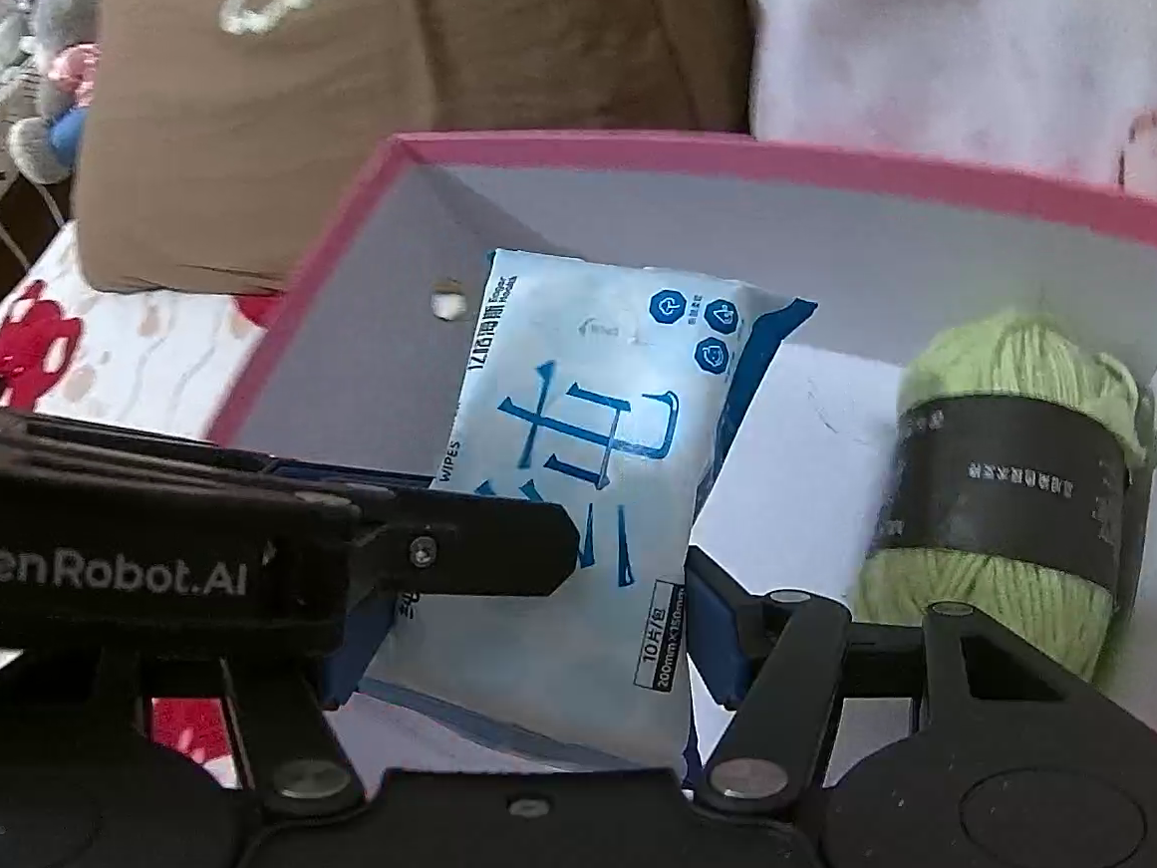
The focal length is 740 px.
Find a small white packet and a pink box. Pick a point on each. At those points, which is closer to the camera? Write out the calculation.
Small white packet: pixel (609, 387), depth ≈ 13.9 cm
Pink box: pixel (903, 247), depth ≈ 19.3 cm
Comparison: 13.9 < 19.3
Closer to the camera: small white packet
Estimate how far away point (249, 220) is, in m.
0.407
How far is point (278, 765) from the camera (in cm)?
5.8
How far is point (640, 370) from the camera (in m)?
0.138
